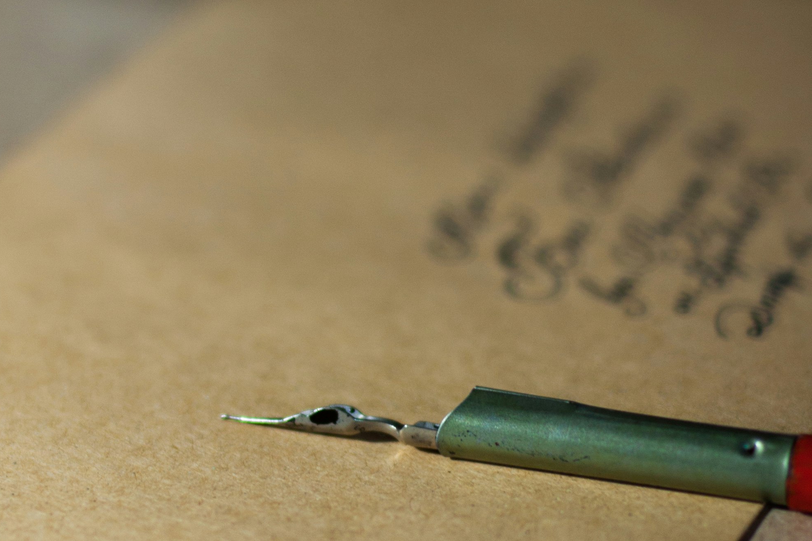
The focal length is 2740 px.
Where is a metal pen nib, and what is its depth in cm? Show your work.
Location: (347, 425)
Opposite edges: (223, 413), (437, 435)
Apparent size = √((437 - 223)² + (435 - 413)²) = 215 px
Actual size ≈ 2.4 cm
Depth = focal length × actual size / apparent size = 2740 × 2.4 / 215 = 30.6 cm
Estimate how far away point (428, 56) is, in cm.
37.8
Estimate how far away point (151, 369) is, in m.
0.315
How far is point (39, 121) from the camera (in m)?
0.363
